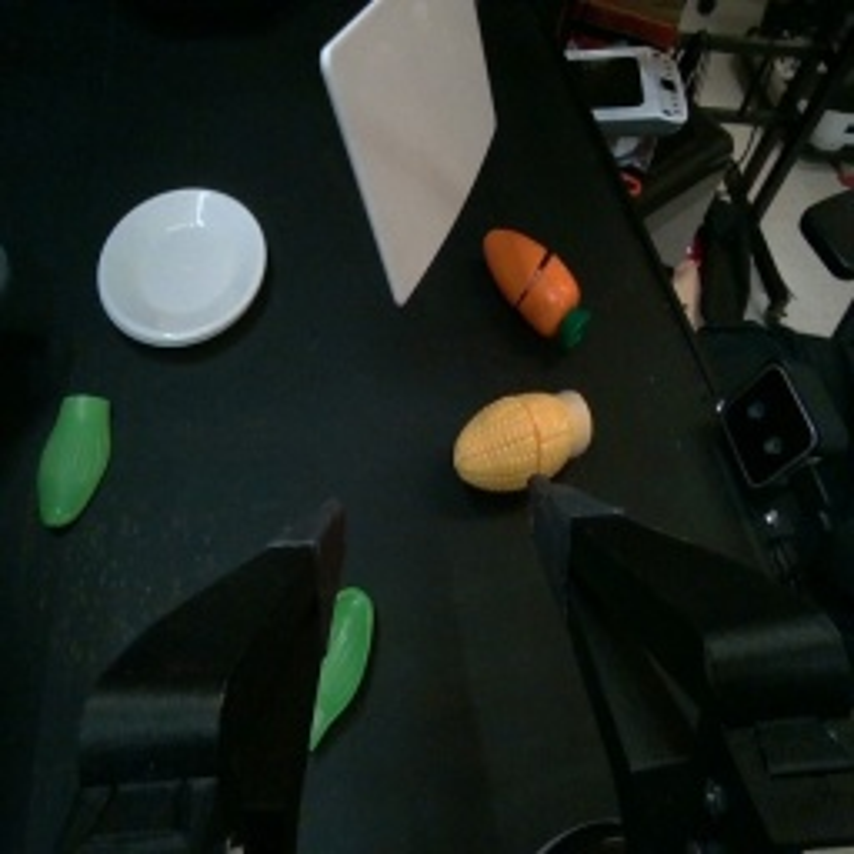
Would you say the white plate near (181, 265) is wider than 8 in? Answer: No.
Could you tell me how far apart the white plate near (181, 265) and the carrot near (535, 281) really are? Answer: 9.0 in.
